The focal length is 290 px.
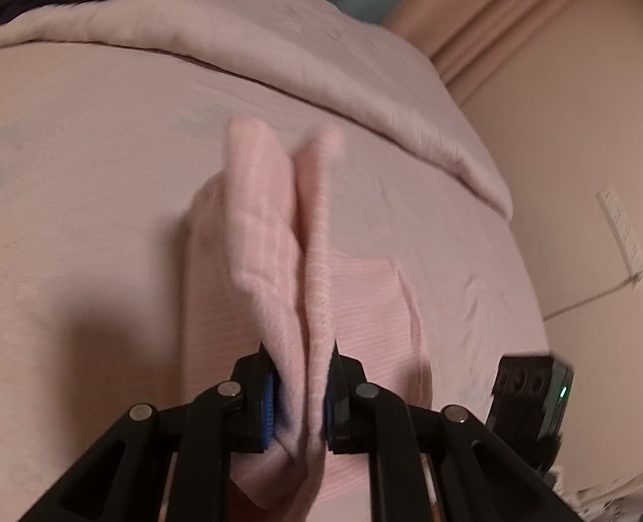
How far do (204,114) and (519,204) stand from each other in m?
1.17

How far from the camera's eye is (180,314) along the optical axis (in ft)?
0.54

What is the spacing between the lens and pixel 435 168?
20.81 inches

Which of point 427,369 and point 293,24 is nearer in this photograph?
point 427,369

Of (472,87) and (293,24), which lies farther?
(472,87)

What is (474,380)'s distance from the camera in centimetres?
30.3

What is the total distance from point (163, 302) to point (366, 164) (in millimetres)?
302

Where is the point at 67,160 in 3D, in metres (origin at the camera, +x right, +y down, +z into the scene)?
(-0.188, -0.076, 0.148)

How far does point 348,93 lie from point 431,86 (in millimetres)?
523

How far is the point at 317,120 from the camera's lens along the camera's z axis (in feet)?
1.17

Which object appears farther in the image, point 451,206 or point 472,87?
point 472,87

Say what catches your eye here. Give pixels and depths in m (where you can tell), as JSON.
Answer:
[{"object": "pink garment", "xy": [296, 254]}, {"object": "smooth matt pink bedsheet", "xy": [64, 215], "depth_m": 0.136}, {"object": "quilted pink duvet", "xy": [282, 50], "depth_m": 0.318}]

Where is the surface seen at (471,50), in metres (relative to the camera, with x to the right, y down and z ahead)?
(0.651, -0.877, 0.873)

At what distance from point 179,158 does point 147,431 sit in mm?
213

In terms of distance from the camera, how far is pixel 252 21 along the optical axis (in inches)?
12.42

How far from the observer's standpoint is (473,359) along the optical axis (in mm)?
319

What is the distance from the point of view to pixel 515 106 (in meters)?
0.93

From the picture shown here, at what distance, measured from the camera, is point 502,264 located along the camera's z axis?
532mm
